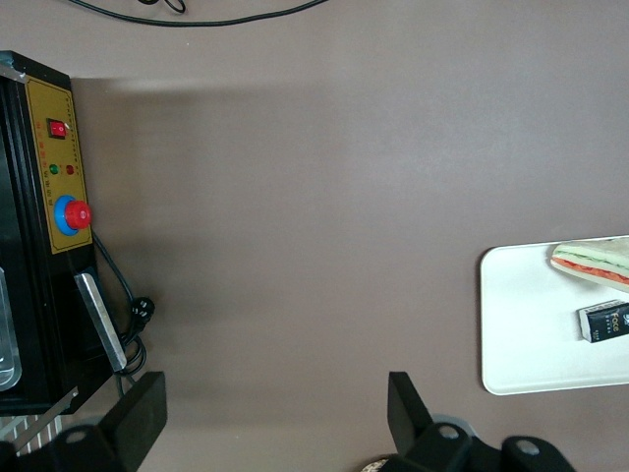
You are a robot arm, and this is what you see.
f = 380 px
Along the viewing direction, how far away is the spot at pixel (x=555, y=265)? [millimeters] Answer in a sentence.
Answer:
Its depth is about 596 mm.
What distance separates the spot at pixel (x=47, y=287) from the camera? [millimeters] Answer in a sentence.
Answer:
The depth is 458 mm.
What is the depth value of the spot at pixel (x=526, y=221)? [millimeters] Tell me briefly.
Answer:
Roughly 603 mm from the viewpoint.
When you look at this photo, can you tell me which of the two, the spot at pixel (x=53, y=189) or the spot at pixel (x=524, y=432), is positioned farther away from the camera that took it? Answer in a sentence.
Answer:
The spot at pixel (x=524, y=432) is more distant.
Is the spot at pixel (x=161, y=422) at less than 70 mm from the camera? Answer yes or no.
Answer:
No.
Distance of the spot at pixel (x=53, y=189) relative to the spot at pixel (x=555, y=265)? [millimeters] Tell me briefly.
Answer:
About 723 mm, straight-line.
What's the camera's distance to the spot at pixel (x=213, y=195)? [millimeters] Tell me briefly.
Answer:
Maybe 579 mm.
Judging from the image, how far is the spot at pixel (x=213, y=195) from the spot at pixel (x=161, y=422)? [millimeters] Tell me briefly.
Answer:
Somewhere around 475 mm.
